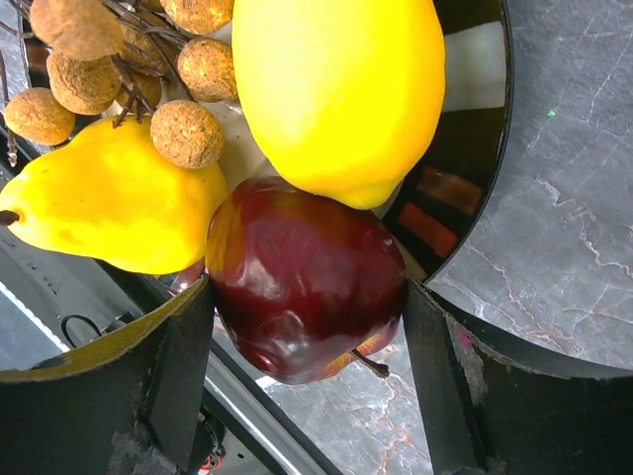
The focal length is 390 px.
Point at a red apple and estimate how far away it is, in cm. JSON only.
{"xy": [298, 287], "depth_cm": 12.3}
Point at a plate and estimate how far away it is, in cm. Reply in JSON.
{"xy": [475, 119], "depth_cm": 13.8}
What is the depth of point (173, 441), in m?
0.107
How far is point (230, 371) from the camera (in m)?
0.302
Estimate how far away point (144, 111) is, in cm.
15.4
